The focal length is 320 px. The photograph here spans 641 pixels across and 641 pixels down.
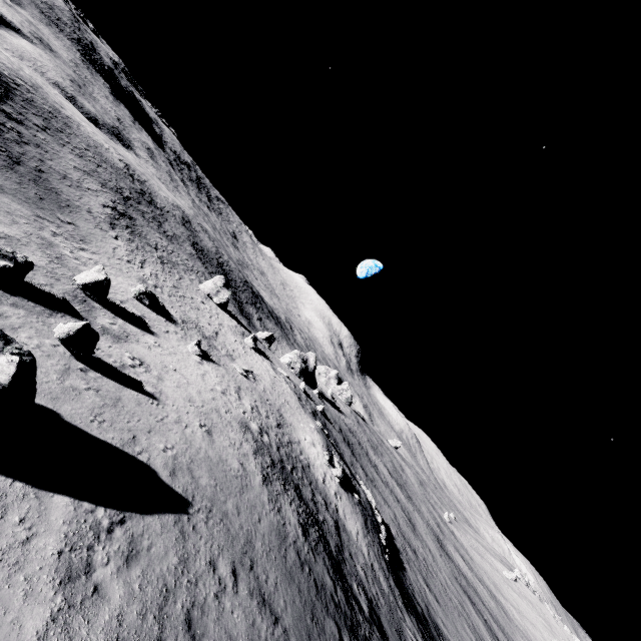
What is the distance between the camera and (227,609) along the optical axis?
9766 millimetres

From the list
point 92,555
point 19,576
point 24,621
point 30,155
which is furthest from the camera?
point 30,155

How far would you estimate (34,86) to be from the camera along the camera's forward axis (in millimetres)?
53656

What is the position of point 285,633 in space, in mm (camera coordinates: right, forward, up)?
(-1190, 11039, -10780)

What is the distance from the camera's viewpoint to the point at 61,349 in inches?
562

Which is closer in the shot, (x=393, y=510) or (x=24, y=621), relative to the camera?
(x=24, y=621)

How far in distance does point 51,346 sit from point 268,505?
1289 cm

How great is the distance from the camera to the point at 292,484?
22766 mm

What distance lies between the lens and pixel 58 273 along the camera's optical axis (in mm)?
22875

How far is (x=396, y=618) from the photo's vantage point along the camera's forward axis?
23.1m

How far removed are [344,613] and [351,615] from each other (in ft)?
2.75

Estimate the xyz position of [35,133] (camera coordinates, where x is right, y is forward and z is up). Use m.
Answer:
(-37.34, 42.00, 24.48)

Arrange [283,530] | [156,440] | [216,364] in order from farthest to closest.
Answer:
[216,364] → [283,530] → [156,440]

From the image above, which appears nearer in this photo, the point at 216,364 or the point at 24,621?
the point at 24,621

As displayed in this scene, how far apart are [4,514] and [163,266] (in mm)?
49321

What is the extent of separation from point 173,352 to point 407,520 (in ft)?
199

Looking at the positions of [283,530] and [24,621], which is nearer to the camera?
[24,621]

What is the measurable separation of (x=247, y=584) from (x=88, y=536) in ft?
19.5

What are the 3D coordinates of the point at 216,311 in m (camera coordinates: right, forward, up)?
(-18.14, 56.09, 1.49)

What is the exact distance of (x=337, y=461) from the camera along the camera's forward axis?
112 feet

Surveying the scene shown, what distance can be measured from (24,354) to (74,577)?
5.42 meters

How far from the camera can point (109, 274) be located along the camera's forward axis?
33.3 meters

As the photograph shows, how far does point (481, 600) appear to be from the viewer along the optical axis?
2931 inches
